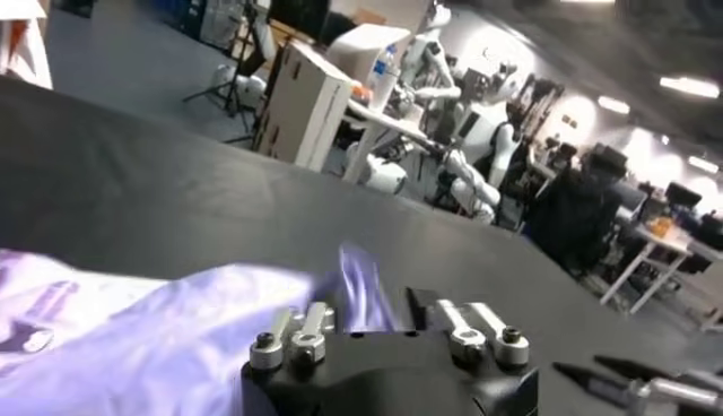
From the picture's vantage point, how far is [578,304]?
671mm

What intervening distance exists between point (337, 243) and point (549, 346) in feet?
1.022

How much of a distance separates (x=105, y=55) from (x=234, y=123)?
124.1 centimetres

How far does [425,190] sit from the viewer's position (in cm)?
387.8

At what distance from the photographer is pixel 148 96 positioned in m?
2.754

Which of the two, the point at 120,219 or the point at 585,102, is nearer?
the point at 120,219

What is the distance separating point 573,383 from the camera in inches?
16.78

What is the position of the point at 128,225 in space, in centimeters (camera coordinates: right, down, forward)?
(-20.9, 1.5, 32.9)

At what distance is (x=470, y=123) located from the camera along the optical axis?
2098mm

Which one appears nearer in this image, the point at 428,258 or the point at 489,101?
the point at 428,258

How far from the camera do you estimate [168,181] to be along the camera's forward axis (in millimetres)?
417

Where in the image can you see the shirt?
(124, 344)

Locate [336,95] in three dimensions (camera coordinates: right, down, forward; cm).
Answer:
(-9.0, -39.4, 129.1)

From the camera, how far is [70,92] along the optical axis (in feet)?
7.419

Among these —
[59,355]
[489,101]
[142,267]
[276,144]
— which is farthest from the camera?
[489,101]

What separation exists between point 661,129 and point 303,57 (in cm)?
614.1

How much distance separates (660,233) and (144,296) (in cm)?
395.8

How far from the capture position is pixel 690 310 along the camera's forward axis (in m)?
4.072
